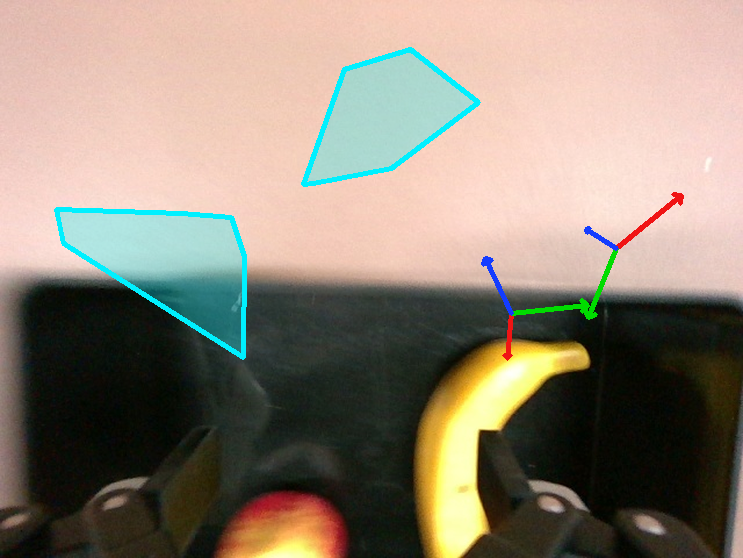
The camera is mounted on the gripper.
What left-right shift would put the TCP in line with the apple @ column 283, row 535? Best guess: 3.9 centimetres left.
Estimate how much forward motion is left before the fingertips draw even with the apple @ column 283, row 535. The apple @ column 283, row 535: 7.0 centimetres.
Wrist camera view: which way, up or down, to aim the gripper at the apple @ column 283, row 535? Should be down.
